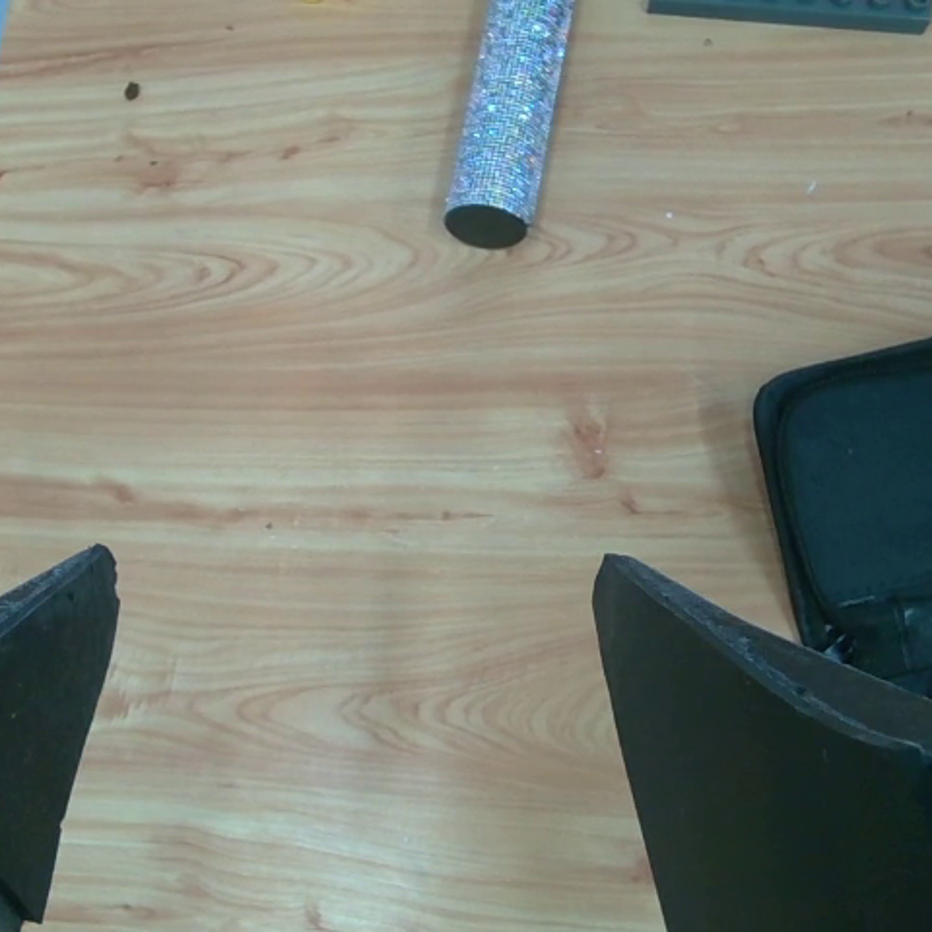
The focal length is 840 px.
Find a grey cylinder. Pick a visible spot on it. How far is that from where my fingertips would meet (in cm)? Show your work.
Where the fingertips would meet: pixel (354, 572), depth ≈ 14.9 cm
Grey cylinder: pixel (494, 183), depth ≈ 36.2 cm
Ahead = object depth - fingertip depth = 36.2 - 14.9 = 21.3 cm
Right of the fingertips ≈ 5.8 cm
Down from the fingertips ≈ -14.3 cm
Total distance = √(ahead² + right² + down²) = √(21.3² + 5.8² + (-14.3)²) = 26.3 cm
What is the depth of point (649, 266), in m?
0.38
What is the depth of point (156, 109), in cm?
44.4
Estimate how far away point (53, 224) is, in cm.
43.3
